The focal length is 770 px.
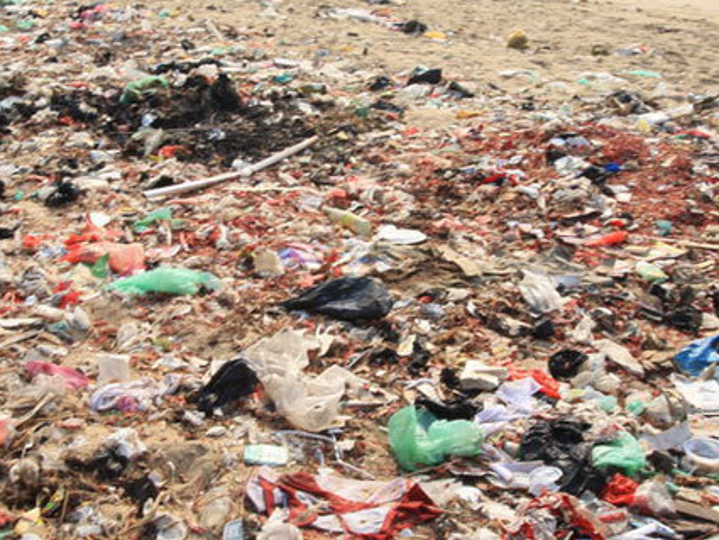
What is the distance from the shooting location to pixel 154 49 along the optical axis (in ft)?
25.0

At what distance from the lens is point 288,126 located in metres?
6.13

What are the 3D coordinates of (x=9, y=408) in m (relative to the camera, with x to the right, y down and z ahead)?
(-1.46, 0.58, 3.11)

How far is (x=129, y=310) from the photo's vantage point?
3855 mm

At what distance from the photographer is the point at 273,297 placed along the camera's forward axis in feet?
13.2

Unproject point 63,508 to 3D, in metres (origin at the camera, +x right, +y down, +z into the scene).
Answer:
(-1.05, 0.84, 2.67)

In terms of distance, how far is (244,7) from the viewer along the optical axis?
9657 mm

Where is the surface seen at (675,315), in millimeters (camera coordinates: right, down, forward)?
(1588, 227, 4003)

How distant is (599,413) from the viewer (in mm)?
3260

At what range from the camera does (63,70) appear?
710 centimetres

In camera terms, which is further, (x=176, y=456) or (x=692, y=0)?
(x=692, y=0)

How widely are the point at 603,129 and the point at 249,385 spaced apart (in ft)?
13.7

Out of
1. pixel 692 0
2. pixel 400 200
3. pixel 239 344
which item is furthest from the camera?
pixel 692 0

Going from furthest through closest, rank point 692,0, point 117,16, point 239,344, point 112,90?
point 692,0, point 117,16, point 112,90, point 239,344

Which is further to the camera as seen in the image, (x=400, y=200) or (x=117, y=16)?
(x=117, y=16)

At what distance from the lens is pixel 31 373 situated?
332 centimetres

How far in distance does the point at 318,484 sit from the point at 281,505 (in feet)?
0.53

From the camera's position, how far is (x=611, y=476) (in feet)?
9.61

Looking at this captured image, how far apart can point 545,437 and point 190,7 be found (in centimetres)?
816

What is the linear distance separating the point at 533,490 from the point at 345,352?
1.11 m

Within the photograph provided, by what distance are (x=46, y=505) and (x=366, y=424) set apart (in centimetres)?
126

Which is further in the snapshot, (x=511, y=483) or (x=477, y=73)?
(x=477, y=73)

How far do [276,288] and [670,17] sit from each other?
854cm
